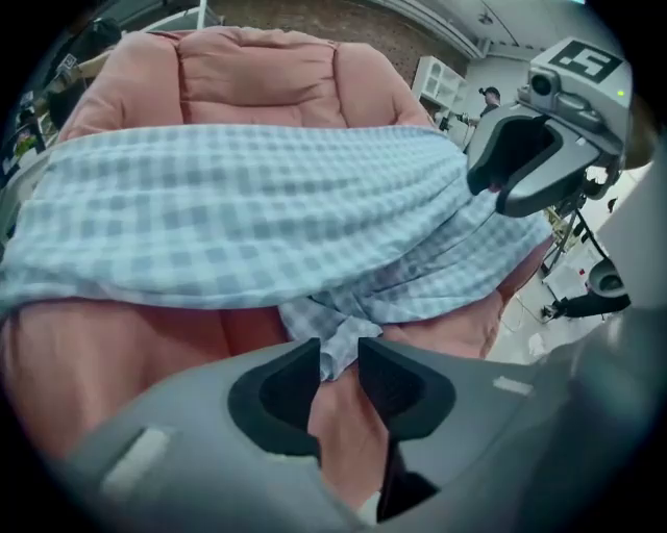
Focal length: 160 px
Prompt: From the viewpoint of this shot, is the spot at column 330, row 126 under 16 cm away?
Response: No.

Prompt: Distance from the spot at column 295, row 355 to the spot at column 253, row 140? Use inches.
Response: 8.0

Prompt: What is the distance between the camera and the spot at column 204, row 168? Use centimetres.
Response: 9.5

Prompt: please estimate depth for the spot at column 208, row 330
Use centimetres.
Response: 11.9

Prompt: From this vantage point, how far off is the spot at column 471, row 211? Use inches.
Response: 7.2

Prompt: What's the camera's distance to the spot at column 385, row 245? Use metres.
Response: 0.166

